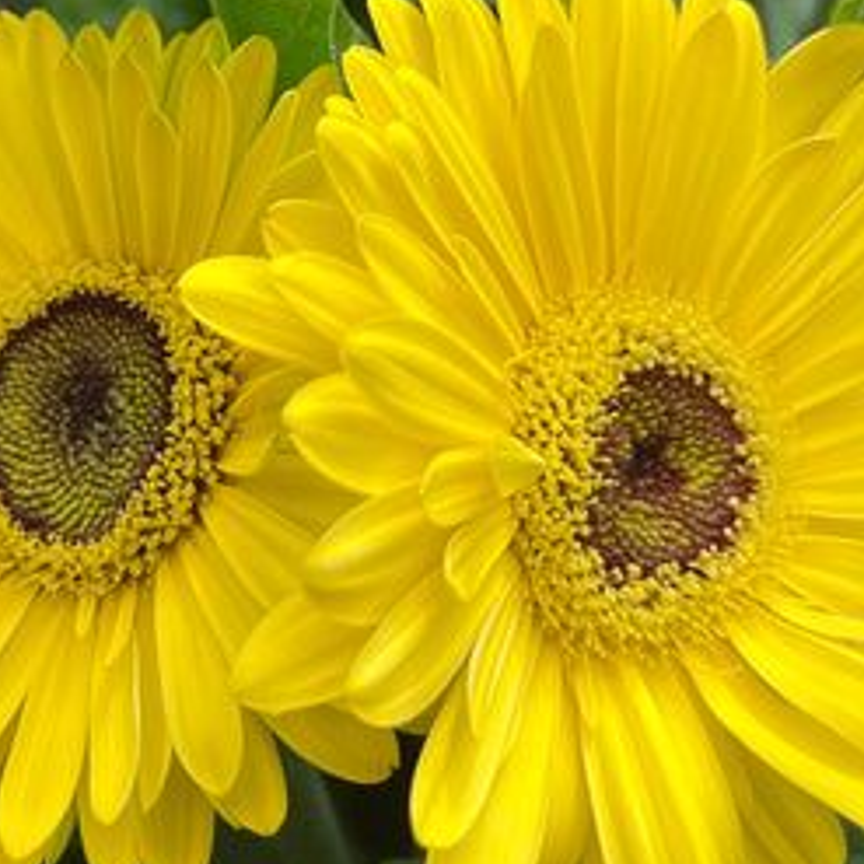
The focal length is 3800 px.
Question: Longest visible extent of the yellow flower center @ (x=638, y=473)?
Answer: ~0.036 m

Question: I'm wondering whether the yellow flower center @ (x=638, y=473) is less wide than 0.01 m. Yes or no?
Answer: No

